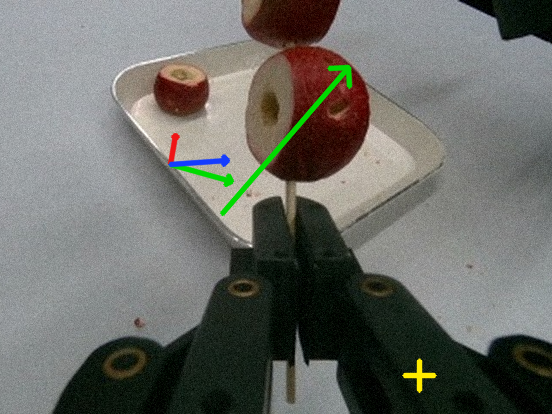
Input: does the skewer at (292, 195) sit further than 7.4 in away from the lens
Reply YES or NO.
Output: NO.
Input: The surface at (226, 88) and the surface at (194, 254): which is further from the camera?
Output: The surface at (226, 88).
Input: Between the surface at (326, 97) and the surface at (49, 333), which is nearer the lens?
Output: The surface at (326, 97).
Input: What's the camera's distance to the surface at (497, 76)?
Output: ~13.9 in.
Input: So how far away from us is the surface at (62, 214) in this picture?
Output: ~6.1 in.
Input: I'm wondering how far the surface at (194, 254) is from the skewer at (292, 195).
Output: ~3.1 in.
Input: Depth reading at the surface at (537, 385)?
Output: ~2.1 in.
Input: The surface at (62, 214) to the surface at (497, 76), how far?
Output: ~14.7 in.
